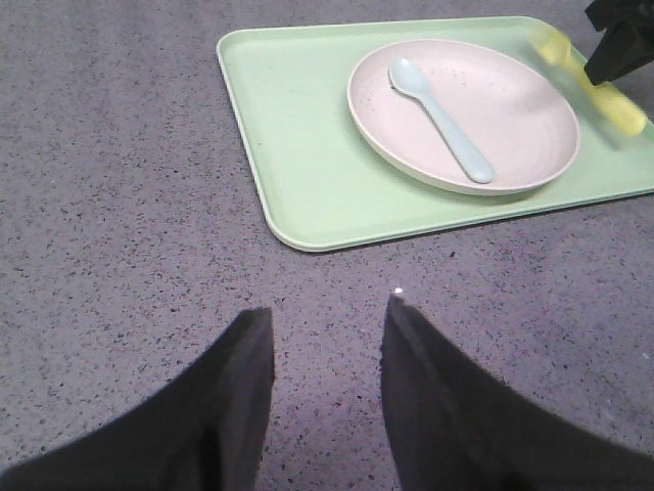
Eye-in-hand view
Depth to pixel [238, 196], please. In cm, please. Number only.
37.2

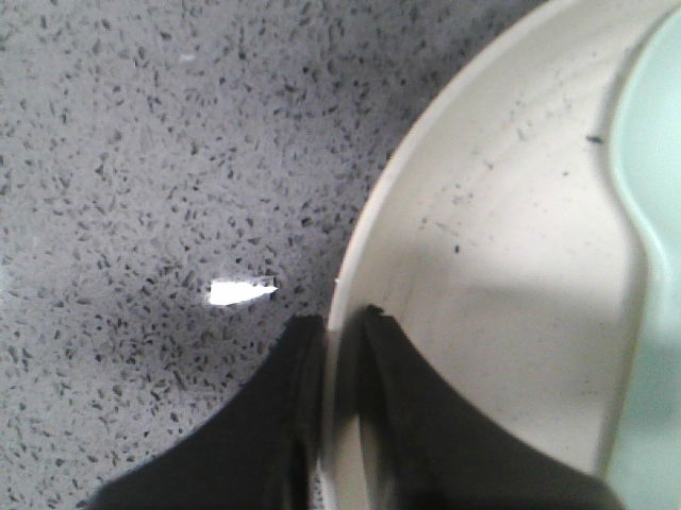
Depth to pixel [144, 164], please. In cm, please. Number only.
14.1

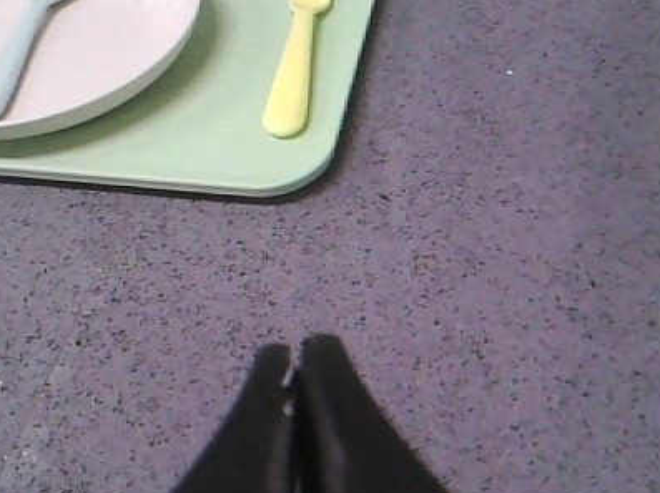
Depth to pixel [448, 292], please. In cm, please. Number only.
35.0

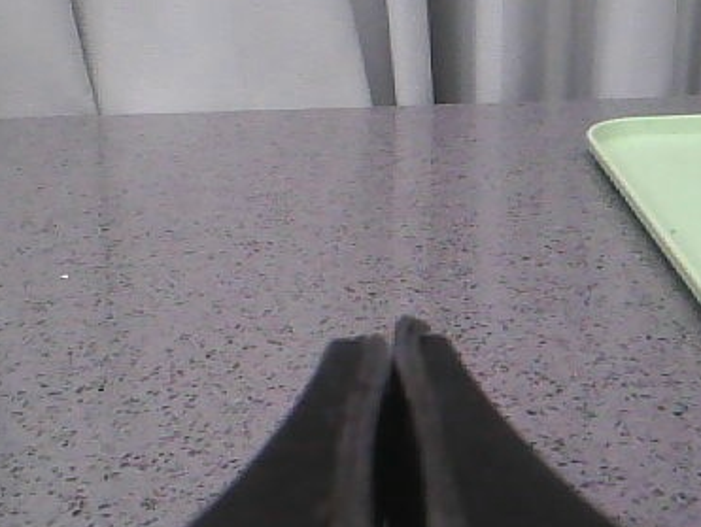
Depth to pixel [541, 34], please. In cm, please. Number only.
65.8

